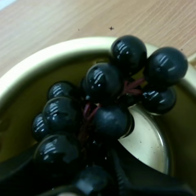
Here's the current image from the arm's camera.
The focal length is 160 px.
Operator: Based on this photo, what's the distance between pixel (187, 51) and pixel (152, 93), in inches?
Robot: 4.4 inches.
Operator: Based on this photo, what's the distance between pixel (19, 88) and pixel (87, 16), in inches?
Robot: 5.0 inches.
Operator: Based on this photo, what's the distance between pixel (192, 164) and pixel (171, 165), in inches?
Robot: 1.1 inches.
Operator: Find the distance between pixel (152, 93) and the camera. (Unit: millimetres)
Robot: 88 millimetres.
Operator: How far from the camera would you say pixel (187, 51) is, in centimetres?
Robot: 16.7 centimetres.
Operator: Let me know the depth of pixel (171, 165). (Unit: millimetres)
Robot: 137 millimetres.
